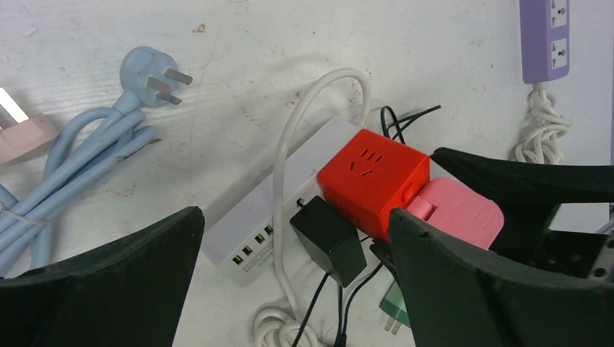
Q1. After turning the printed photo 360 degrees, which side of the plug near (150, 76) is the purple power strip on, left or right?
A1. right

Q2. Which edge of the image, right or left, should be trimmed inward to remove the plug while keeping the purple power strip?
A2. left

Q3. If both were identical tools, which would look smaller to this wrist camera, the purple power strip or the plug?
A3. the purple power strip

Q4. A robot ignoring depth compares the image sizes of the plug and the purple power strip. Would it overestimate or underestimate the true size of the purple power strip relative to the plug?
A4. underestimate

